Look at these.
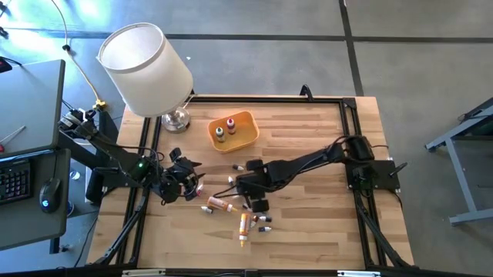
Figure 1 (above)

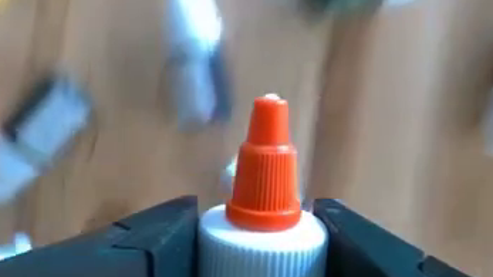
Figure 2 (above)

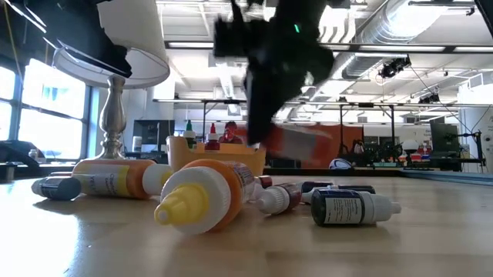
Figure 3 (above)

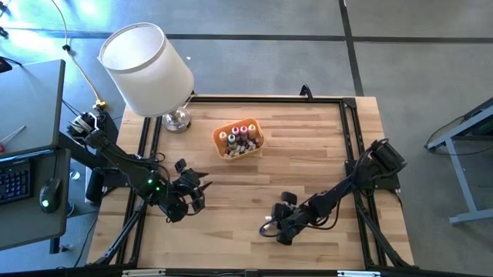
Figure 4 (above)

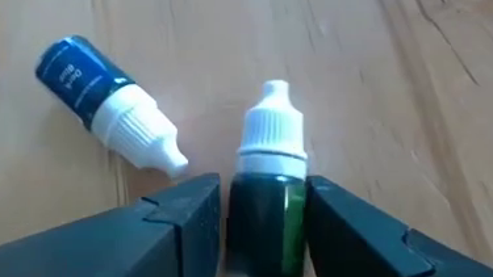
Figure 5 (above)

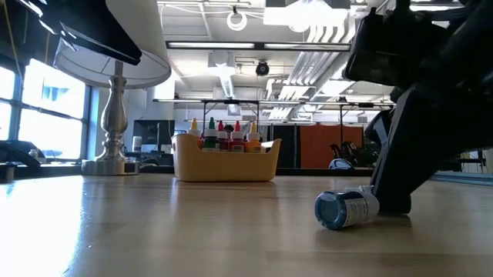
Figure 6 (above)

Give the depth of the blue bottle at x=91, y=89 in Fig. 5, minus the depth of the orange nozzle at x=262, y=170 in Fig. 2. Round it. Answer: 2 cm
